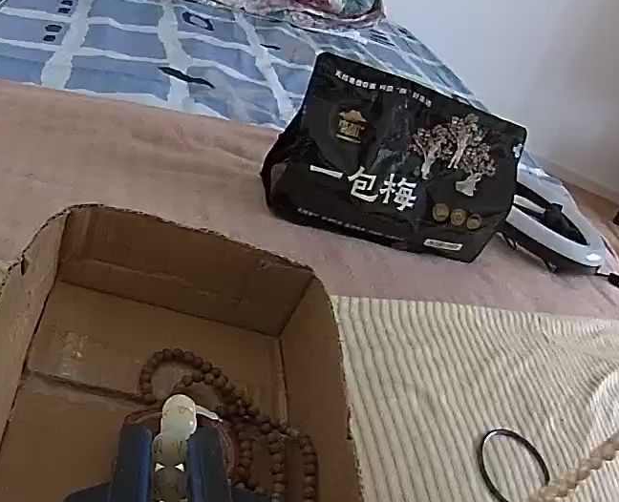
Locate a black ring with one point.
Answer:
[514,462]

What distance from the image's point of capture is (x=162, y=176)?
1.689ft

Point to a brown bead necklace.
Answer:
[273, 448]

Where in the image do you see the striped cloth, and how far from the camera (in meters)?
[577,377], 0.520 meters

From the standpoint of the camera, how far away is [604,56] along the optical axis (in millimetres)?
1954

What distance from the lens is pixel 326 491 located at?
27.4cm

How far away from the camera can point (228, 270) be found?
364mm

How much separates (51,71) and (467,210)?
0.498m

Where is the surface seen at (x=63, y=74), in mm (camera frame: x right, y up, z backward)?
(-284, 218, -642)

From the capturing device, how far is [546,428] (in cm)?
44.4

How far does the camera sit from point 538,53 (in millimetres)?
1908

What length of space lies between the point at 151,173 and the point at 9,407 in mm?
290

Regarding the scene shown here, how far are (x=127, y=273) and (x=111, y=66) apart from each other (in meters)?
0.445

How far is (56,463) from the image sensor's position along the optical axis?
0.257m

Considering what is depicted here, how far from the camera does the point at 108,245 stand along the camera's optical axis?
1.131ft

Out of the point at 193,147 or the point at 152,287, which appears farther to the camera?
the point at 193,147

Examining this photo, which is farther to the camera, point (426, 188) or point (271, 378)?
point (426, 188)

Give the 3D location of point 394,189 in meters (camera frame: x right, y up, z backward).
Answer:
(0.079, 0.056, -0.539)

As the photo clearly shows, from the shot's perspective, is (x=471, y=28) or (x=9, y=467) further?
(x=471, y=28)

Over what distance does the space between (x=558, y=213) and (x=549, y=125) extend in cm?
149.7
